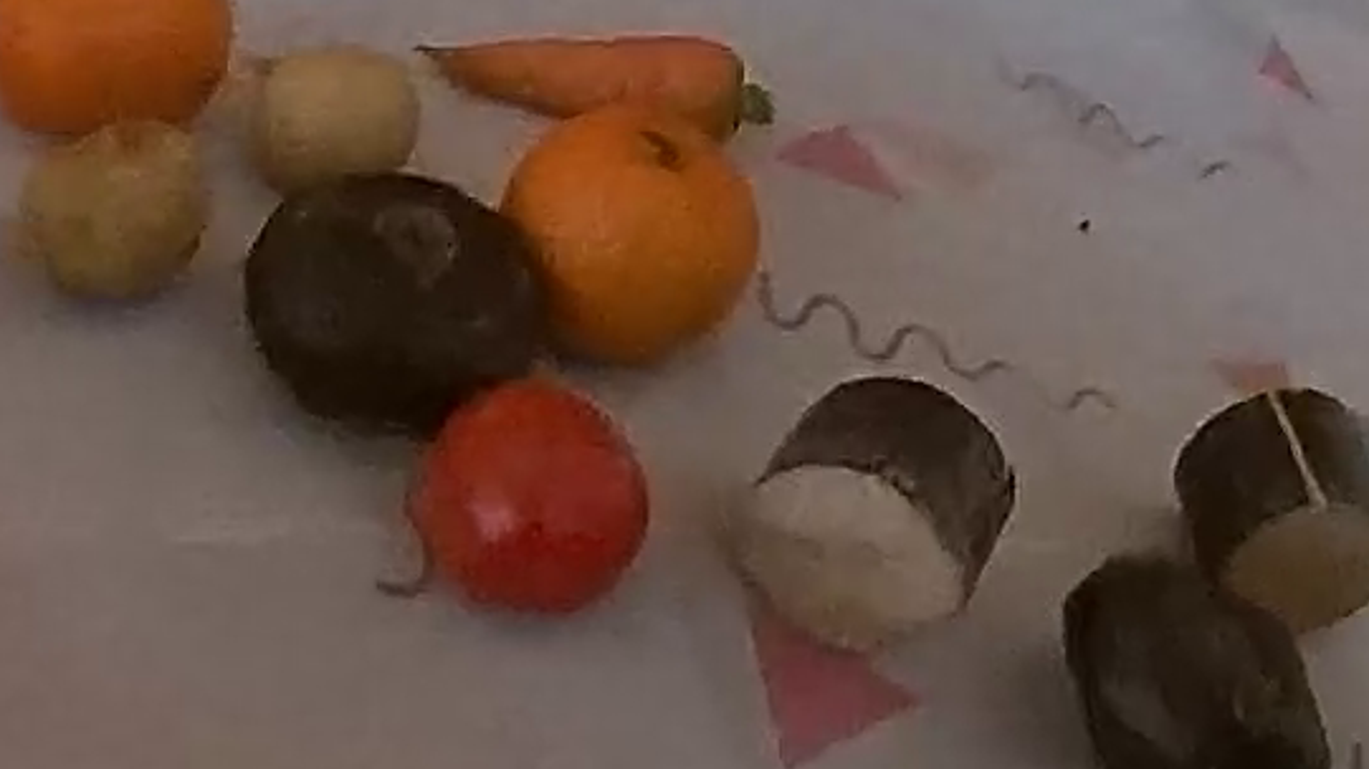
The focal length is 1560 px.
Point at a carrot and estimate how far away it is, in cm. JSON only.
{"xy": [563, 64], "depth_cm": 26.5}
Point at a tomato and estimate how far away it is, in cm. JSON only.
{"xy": [532, 509], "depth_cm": 18.8}
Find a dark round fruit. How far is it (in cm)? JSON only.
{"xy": [393, 292], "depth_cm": 20.5}
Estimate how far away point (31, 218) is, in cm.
20.3
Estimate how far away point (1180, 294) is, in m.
0.29
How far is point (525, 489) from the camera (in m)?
0.19
